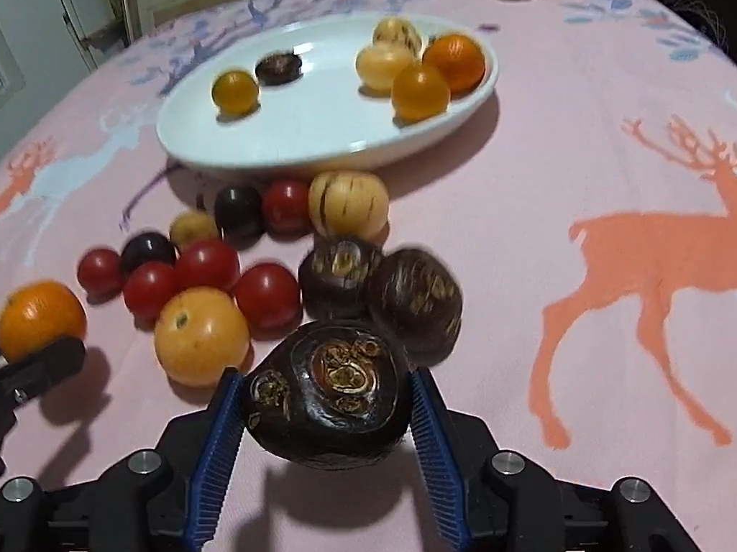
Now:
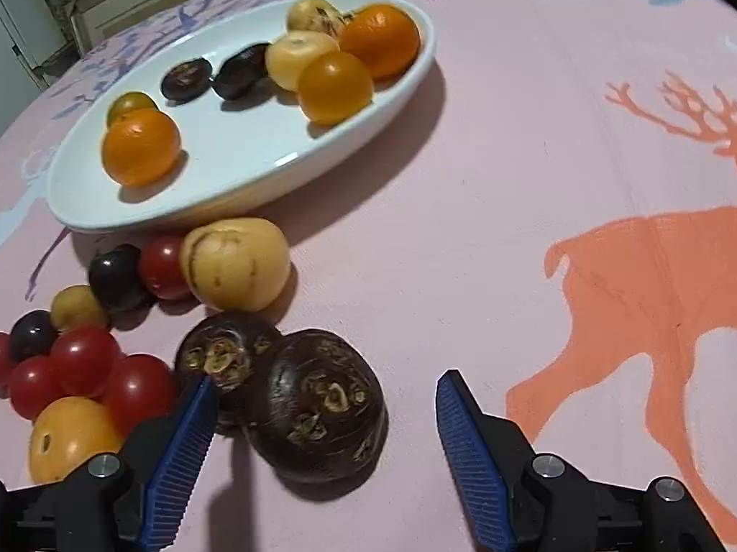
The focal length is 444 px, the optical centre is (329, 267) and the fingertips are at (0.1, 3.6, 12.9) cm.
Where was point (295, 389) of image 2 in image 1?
[413, 275]
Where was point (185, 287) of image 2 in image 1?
[304, 218]
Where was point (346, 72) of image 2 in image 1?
[431, 82]
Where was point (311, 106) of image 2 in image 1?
[401, 104]
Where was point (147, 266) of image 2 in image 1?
[271, 199]
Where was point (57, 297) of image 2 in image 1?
[178, 219]
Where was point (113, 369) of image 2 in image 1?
[237, 274]
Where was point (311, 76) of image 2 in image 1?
[404, 81]
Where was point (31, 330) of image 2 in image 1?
[148, 245]
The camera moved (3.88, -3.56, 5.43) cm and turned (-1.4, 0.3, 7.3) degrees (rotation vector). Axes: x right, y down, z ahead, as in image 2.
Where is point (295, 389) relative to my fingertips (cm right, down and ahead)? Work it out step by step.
Match in image 1: (413, 275)
Lens distortion: small
Corrected for the turn = (413, 275) rotated by (1.4, -0.3, -7.3) degrees = (410, 254)
Disparity in y = 254 - 389 = -135 px
Pixels from centre = 254 - 267 = -13 px
Depth = (focal length × move down - pixels from centre × move ahead) / disparity = (444 × (-3.56) - (-13) × 5.43) / (-135) = (-1580.64 - (-70.59)) / (-135) = -1510.05 / (-135) = 11.2 cm
Right of the camera = (x - centre x) × depth / focal length = (295 - 329) × 11.2 / 444 = -0.9 cm
Down from the camera = (y - centre y) × depth / focal length = (389 - 267) × 11.2 / 444 = 3.1 cm
Offset = (right, down, depth) - fingertips = (-0.9, 3.1, 11.2) - (0.1, 3.6, 12.9) = (-1.0, -0.5, -1.7) cm
Would the fingertips close on that exact spot? yes
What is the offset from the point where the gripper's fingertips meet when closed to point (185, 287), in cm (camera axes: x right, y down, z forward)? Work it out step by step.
Match in image 1: (304, 218)
Lens distortion: small
Corrected for the turn = (304, 218) rotated by (1.4, -0.3, -7.3) degrees = (295, 211)
Disparity in x = 295 - 185 = 110 px
Pixels from centre = 295 - 329 = -34 px
Depth = (focal length × move right - pixels from centre × move ahead) / disparity = (444 × 3.88 - (-34) × 5.43) / 110 = (1722.72 - (-184.62)) / 110 = 1907.34 / 110 = 17.3 cm
Right of the camera ≈ -5.8 cm
Down from the camera ≈ 0.8 cm
Offset = (right, down, depth) - fingertips = (-5.8, 0.8, 17.3) - (0.1, 3.6, 12.9) = (-5.9, -2.8, 4.4) cm
Would the fingertips close on that exact spot? no
